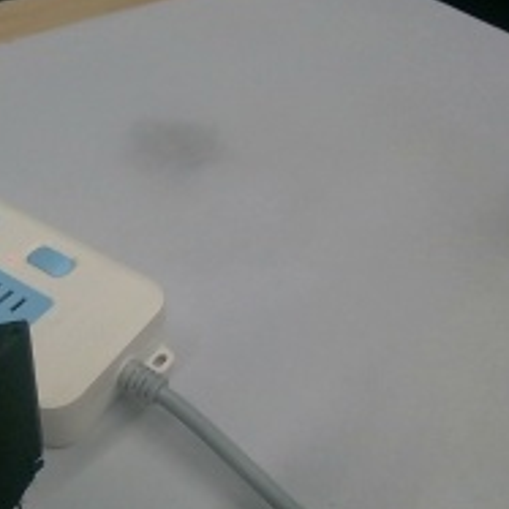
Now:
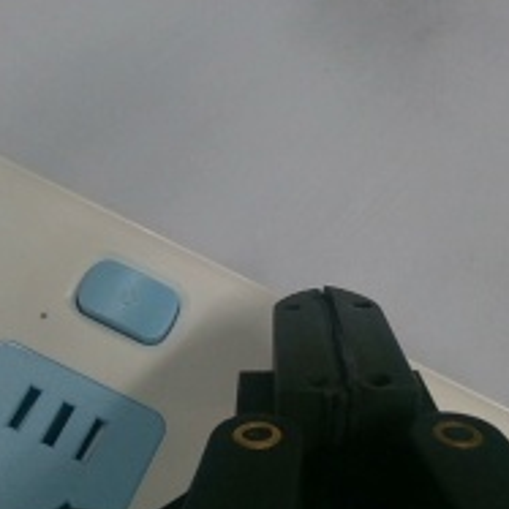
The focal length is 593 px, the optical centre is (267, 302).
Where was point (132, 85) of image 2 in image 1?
[23, 170]
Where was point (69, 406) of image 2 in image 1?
out of view
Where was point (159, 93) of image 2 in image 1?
[36, 175]
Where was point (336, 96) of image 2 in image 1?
[132, 183]
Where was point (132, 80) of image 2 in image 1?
[24, 168]
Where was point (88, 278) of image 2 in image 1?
out of view
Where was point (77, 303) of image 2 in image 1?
out of view
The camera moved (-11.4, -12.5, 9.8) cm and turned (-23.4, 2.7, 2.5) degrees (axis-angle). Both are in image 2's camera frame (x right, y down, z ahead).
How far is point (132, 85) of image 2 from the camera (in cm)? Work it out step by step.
Match in image 1: (23, 170)
Lens distortion: small
Corrected for the turn = (23, 170) rotated by (23.4, -2.7, -2.5) degrees = (-78, -120)
Shift in x = -78 - 132 = -210 px
Pixels from centre = -78 - 267 = -345 px
Depth = (focal length * move right - pixels from centre * move ahead) / shift = (593 * (-11.4) - (-345) * 9.8) / (-210) = (-6760.2 - (-3381)) / (-210) = -3379.2 / (-210) = 16.1 cm
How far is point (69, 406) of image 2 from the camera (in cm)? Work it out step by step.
Match in image 1: out of view, so can't triangulate
Depth: about 10.3 cm
